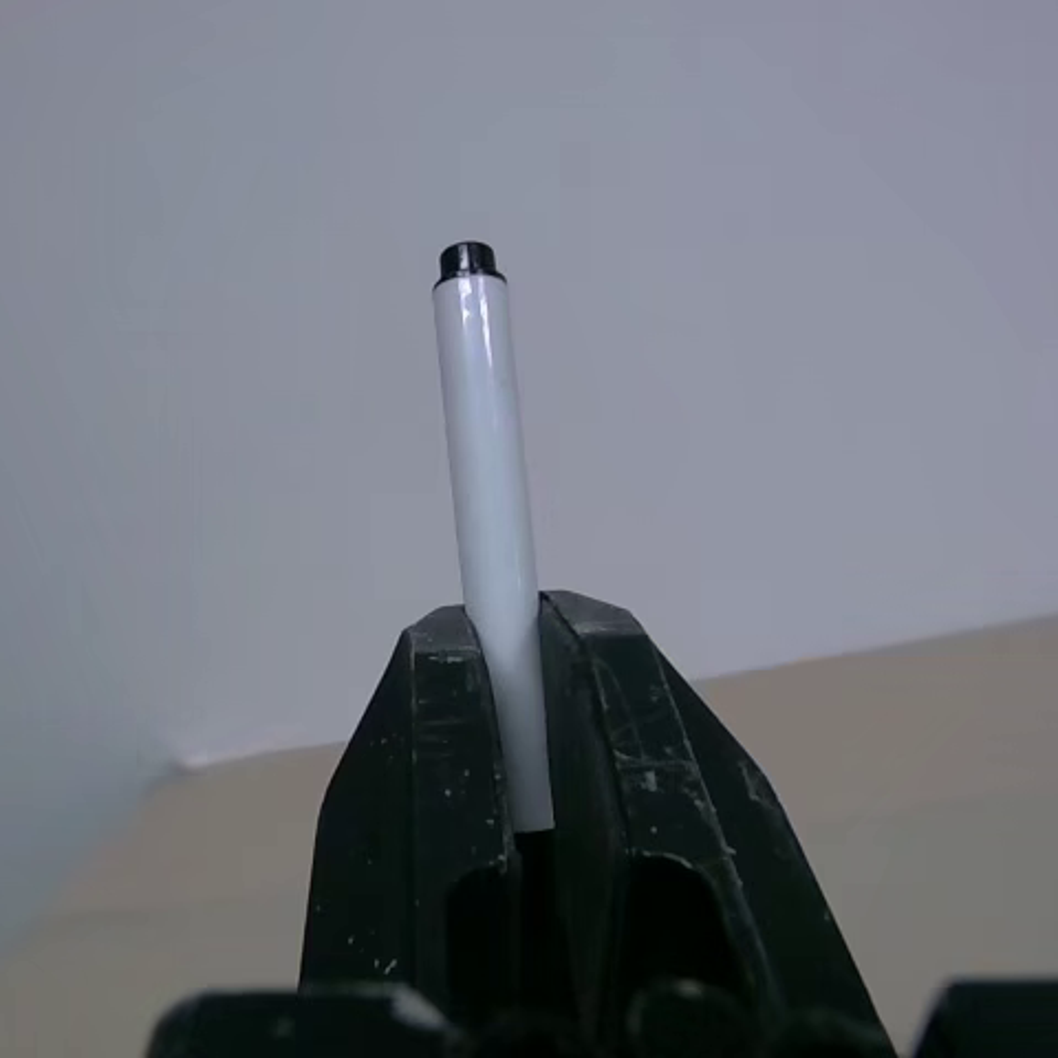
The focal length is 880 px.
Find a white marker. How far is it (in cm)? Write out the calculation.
Pixel: (486, 461)
Edges: (465, 243), (524, 832)
Size in pixels = sqrt((524 - 465)^2 + (832 - 243)^2) = 592 px
Physical size ≈ 6.1 cm
Distance = focal length * physical size / size in pixels = 880 * 6.1 / 592 = 9.1 cm
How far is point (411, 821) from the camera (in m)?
0.062
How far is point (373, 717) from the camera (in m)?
0.073
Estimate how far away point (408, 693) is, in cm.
7.4
